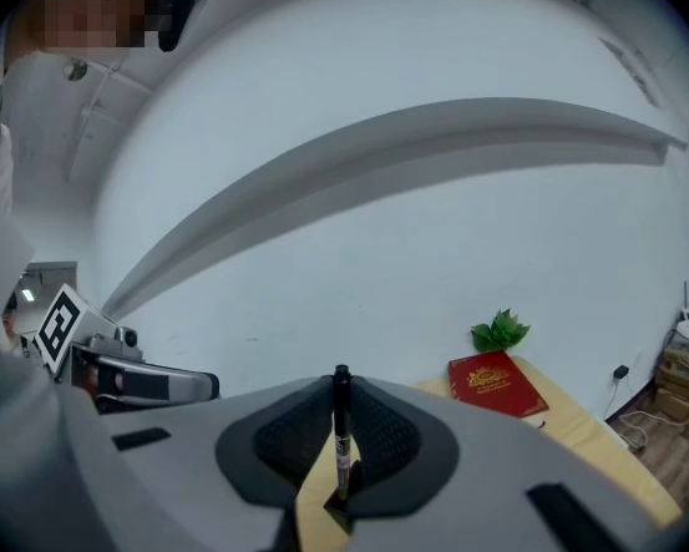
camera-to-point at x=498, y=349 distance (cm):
44.7
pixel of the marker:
x=342, y=430
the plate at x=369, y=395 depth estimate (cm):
Plate not visible
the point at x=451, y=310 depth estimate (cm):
52.0
